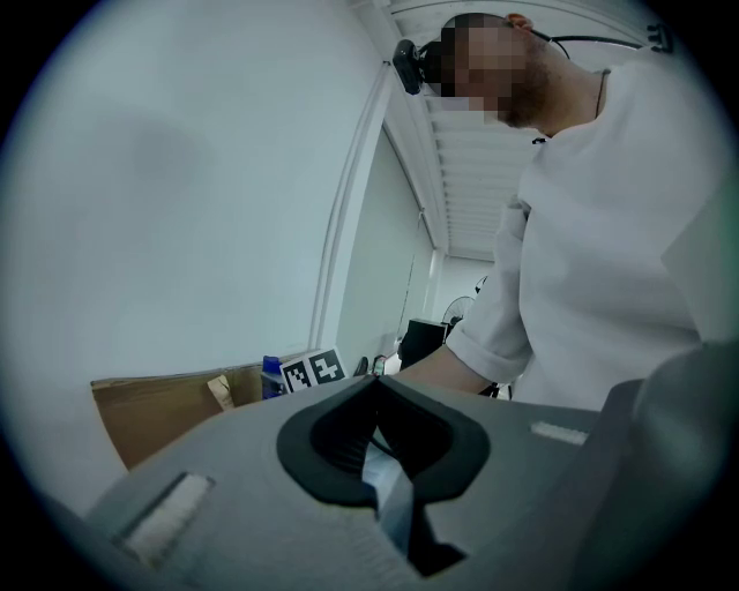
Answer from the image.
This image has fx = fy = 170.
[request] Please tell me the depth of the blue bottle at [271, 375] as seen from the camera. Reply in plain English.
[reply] The depth is 0.31 metres.
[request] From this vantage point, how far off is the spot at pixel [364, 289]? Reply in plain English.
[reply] Approximately 1.41 metres.
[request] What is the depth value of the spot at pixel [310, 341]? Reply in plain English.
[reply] It's 0.61 metres away.
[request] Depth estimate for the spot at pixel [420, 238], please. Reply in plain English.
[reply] It's about 2.83 metres away.
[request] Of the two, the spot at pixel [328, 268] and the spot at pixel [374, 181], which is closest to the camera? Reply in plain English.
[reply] The spot at pixel [328, 268], it seems.
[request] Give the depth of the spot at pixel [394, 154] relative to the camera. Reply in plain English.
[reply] Estimated at 1.52 metres.
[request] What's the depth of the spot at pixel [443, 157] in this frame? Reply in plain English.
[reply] The depth is 1.83 metres.
